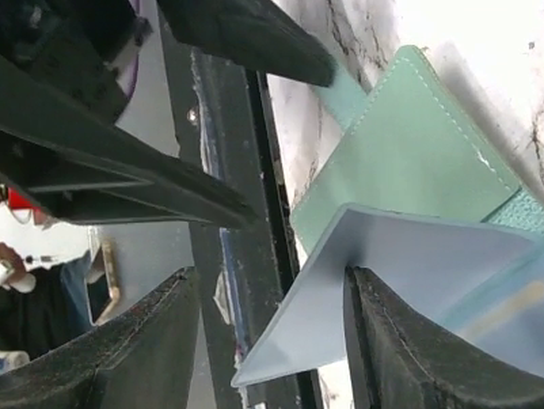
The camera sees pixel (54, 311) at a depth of 1104 millimetres.
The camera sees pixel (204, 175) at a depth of 179 millimetres.
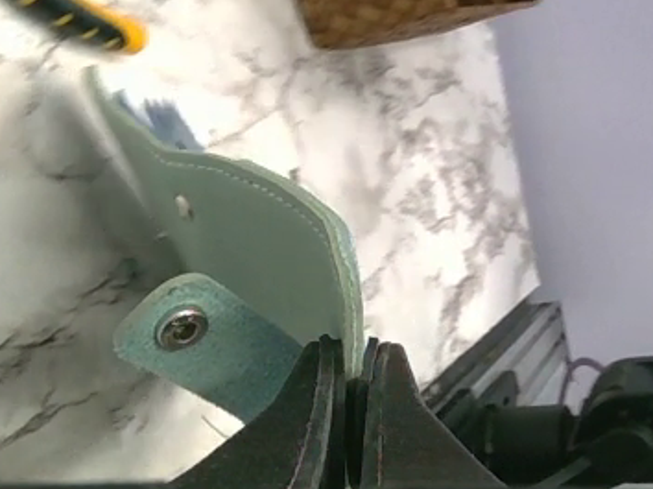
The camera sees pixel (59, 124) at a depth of 234 millimetres.
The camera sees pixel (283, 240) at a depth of 144 millimetres.
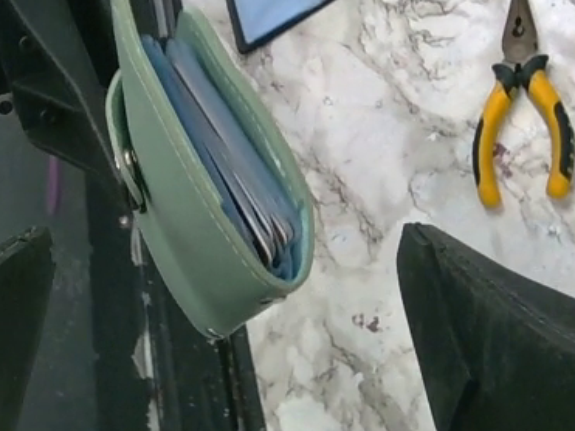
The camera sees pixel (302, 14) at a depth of 516 millimetres.
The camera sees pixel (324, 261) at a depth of 430 millimetres.
